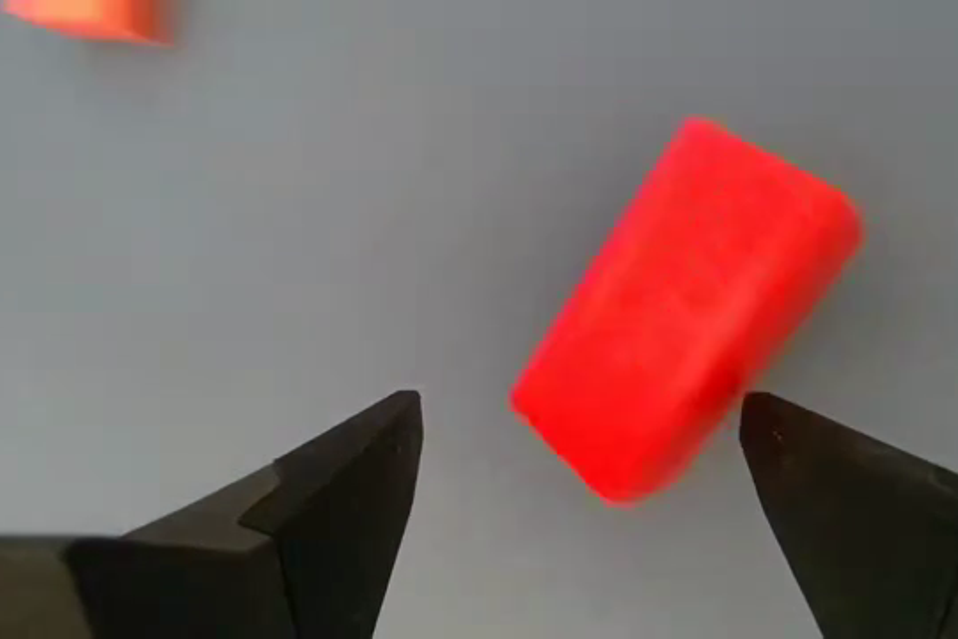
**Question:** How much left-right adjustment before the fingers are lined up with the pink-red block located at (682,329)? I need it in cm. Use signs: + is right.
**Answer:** 1.6

